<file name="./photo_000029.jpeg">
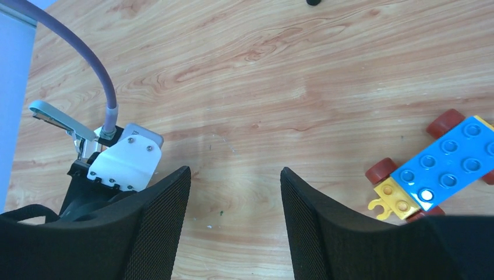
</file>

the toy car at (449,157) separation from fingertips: 5.6 in.
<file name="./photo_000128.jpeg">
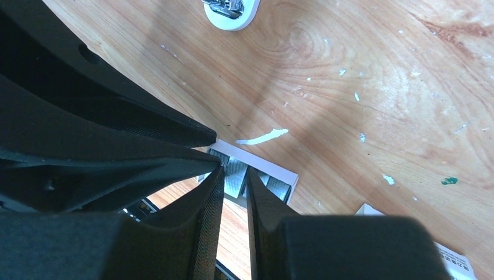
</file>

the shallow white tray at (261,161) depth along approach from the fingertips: 0.2 in.
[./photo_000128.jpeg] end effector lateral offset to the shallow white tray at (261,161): 0.6 in to the right.
